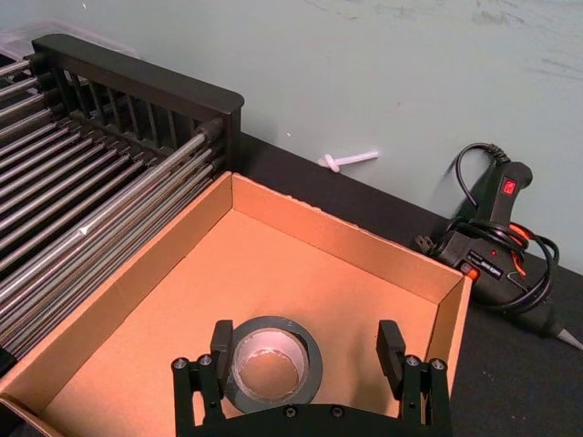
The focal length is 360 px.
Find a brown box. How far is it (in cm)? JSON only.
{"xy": [250, 252], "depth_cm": 28.8}
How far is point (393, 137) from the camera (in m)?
0.329
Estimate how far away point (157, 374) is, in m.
0.217
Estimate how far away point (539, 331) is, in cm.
25.3
